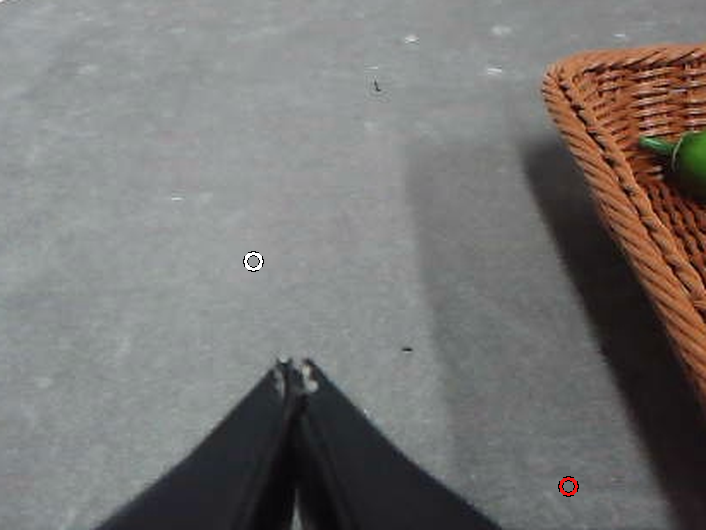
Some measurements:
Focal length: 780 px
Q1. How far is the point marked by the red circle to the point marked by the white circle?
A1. around 16.6 cm

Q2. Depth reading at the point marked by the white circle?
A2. around 35.4 cm

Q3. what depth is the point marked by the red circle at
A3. around 25.4 cm

